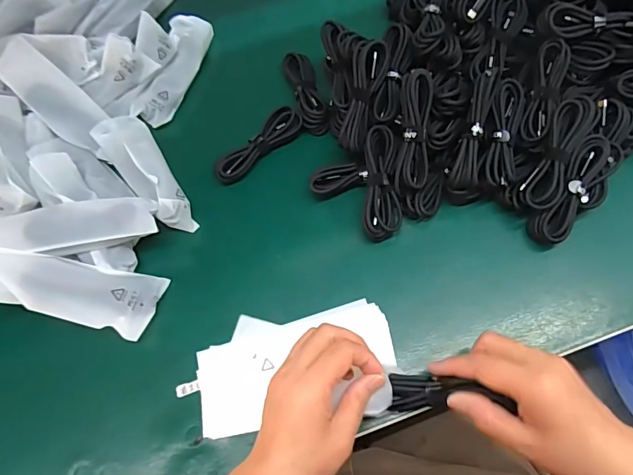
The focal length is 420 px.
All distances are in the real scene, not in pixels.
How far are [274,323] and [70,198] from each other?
23.6 cm

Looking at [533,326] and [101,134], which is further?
[101,134]

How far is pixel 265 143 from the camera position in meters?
0.456

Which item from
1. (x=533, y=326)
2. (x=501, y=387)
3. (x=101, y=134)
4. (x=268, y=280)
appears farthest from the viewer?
(x=101, y=134)

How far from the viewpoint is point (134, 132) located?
47.3 centimetres

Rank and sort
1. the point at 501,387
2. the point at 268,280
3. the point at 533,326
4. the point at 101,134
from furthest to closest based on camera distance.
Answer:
the point at 101,134 → the point at 268,280 → the point at 533,326 → the point at 501,387

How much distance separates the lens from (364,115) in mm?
418

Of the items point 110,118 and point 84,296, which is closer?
point 84,296

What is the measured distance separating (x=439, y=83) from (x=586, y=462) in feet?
1.151

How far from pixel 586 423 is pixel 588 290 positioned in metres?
0.158

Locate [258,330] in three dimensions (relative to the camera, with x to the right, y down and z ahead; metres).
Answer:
(-0.052, 0.084, 0.388)

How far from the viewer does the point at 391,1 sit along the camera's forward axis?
0.510 meters

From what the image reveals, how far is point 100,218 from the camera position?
0.404 metres

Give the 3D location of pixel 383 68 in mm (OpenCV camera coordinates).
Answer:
(67, -168, 417)

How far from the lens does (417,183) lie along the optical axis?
40.1 centimetres

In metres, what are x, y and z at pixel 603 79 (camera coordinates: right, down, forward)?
(0.295, -0.163, 0.411)

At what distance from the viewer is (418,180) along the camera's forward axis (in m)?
0.402

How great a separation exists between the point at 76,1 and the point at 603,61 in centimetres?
60.0

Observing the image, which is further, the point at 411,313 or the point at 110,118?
the point at 110,118

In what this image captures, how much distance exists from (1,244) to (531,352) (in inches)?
18.12

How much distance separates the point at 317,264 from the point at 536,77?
289 millimetres

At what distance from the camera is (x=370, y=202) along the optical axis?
0.398 metres

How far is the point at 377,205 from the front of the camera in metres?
0.401
